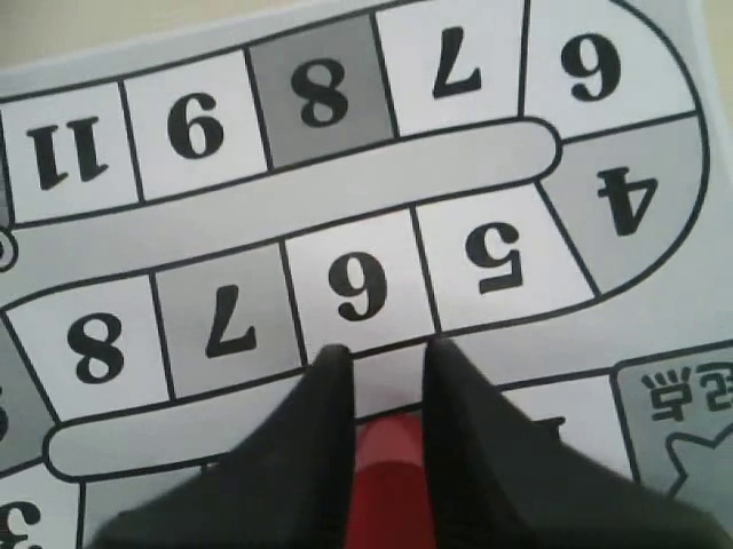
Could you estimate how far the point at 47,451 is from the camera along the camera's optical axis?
0.632ft

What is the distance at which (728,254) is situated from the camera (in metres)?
0.188

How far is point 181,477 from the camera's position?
0.623 ft

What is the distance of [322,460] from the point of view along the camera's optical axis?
0.237 feet

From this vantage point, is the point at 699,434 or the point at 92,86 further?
the point at 92,86

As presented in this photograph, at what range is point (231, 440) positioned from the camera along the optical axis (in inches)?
7.49

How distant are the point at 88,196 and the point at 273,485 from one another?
0.553 feet

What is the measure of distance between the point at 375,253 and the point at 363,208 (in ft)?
0.053

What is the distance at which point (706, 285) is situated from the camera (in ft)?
0.616

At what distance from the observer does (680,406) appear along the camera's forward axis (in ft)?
0.605

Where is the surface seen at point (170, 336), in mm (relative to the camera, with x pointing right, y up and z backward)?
(-67, -29, -195)

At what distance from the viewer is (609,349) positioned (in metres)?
0.187

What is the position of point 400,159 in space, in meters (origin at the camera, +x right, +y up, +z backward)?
(0.012, 0.032, -0.197)

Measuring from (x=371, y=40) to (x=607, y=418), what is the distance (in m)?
0.151

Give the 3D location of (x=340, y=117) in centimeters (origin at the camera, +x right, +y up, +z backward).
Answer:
(-0.9, 4.8, -19.9)

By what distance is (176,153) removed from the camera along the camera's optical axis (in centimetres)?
20.1

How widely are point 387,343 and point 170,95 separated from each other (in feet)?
0.384

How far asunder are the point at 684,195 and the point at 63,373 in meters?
0.219

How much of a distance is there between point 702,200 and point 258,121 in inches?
6.05
